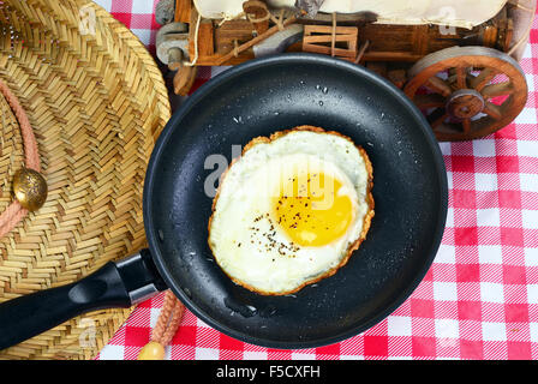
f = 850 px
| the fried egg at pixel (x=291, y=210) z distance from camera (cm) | 48 |
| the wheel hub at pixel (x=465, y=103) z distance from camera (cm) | 50 |
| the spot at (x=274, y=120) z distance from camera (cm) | 51 |
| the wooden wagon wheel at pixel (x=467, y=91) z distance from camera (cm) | 50 |
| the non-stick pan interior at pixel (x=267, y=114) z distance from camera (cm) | 51 |
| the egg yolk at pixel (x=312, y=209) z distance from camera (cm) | 48 |
